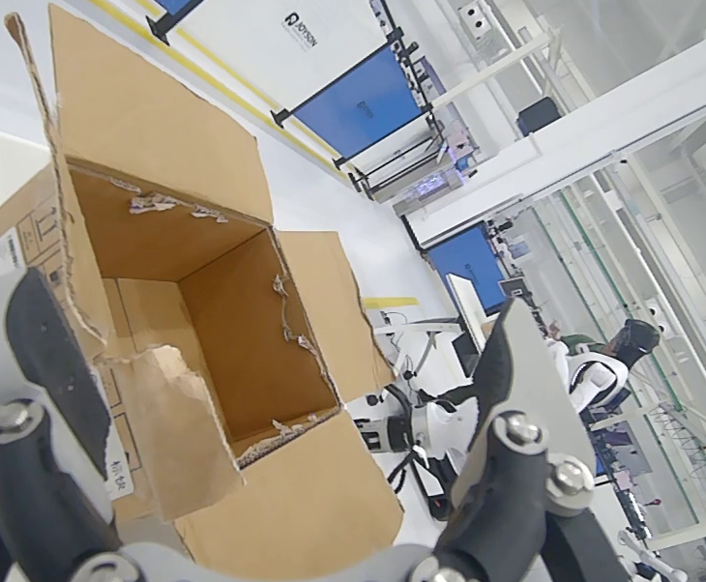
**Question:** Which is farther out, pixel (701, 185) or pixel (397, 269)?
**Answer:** Pixel (701, 185).

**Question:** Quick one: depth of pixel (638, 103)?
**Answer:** 6.14 metres.

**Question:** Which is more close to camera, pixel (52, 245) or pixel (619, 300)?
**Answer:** Pixel (52, 245).

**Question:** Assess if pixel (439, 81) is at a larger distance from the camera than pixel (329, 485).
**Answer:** Yep.

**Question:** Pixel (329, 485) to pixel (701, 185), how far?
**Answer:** 9.16 metres.

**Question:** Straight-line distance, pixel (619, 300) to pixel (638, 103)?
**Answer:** 2.98 metres.

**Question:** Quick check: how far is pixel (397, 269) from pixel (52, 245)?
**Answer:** 5.18 metres.

